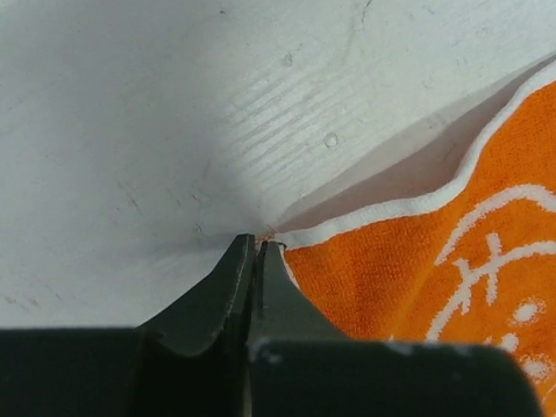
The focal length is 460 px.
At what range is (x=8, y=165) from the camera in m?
0.12

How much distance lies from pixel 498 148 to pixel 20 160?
0.470ft

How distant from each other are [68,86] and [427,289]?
0.13 m

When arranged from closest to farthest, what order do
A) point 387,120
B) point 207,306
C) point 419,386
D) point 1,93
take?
point 419,386 → point 207,306 → point 1,93 → point 387,120

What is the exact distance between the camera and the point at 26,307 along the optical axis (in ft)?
0.47

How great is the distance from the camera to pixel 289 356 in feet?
0.11

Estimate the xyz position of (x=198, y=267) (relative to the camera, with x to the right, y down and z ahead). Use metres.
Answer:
(-0.026, 0.019, 0.150)

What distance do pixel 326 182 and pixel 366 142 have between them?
18mm

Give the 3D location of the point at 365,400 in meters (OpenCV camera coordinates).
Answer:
(0.006, 0.013, 0.031)

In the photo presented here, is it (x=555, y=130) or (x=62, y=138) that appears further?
(x=555, y=130)

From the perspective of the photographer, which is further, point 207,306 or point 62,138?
point 62,138

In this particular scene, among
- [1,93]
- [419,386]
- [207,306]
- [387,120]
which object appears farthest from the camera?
[387,120]

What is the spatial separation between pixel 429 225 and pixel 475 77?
0.05 metres

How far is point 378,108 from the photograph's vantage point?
5.39 inches

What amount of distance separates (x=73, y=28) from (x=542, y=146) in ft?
0.47

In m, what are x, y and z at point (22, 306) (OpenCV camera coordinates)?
(-0.080, 0.031, 0.143)

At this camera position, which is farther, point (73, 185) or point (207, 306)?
point (73, 185)

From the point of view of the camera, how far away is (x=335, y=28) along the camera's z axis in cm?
12.2

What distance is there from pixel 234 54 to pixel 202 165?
0.03m

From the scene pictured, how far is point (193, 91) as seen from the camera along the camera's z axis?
0.401 feet

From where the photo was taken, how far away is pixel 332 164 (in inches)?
5.61

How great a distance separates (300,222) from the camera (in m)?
0.15

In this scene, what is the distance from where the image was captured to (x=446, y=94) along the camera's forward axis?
0.458ft
